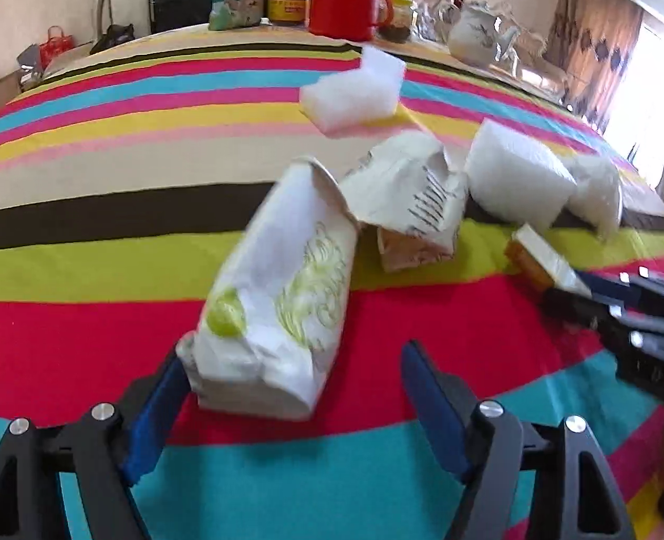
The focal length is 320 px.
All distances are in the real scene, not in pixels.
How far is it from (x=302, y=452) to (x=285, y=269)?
2.74 inches

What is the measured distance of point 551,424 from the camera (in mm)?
124

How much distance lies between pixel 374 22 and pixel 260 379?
67.3 cm

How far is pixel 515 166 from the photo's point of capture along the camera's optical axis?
0.182 m

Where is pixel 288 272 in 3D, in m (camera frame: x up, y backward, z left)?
(-0.001, -0.110, 0.015)

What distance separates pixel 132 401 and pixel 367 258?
0.132 m

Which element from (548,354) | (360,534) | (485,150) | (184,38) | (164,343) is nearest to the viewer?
(360,534)

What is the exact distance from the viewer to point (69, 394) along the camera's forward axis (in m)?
0.098

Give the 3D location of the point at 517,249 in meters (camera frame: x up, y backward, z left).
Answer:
(0.011, -0.169, -0.110)

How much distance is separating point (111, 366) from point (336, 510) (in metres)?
0.109

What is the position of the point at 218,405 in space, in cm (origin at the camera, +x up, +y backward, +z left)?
(-4.9, -10.3, 3.9)

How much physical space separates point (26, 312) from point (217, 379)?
128mm

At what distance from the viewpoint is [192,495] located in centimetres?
8.9

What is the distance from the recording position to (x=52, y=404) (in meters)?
0.092

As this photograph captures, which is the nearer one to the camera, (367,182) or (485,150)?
(367,182)

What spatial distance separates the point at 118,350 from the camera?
117 mm

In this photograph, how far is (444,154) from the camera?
0.499 ft

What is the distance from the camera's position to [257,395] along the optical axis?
0.311ft

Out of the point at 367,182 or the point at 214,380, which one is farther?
the point at 367,182

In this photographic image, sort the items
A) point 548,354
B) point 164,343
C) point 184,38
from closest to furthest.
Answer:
point 164,343 < point 548,354 < point 184,38

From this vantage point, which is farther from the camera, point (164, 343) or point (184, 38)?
point (184, 38)

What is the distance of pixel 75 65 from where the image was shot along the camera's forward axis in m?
0.370

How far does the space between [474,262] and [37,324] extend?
24.8cm
